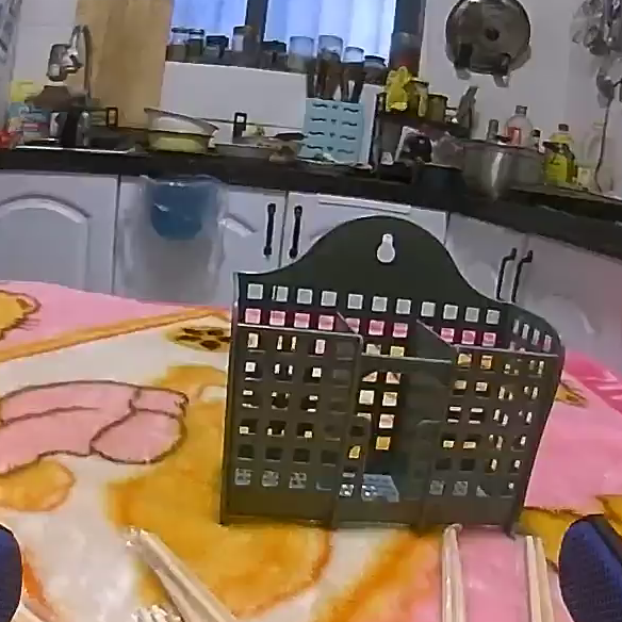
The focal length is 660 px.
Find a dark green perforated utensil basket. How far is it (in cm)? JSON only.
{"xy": [389, 393], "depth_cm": 34.9}
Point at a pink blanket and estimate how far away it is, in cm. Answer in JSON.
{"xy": [52, 412], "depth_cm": 44.0}
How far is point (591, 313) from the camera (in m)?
0.92
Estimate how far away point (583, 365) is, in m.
0.75
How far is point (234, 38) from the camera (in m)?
2.02
